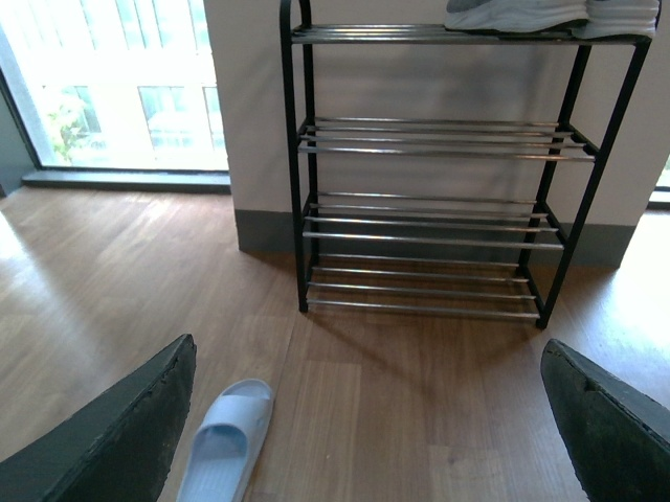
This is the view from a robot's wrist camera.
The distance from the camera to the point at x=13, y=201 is 138.2 centimetres.
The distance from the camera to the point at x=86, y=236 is 116.8 centimetres.
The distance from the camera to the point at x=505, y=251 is 102.4 centimetres.
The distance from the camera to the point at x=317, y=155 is 91.6 centimetres.
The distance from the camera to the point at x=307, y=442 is 63.6 centimetres.
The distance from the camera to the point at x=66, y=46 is 135.6 centimetres.
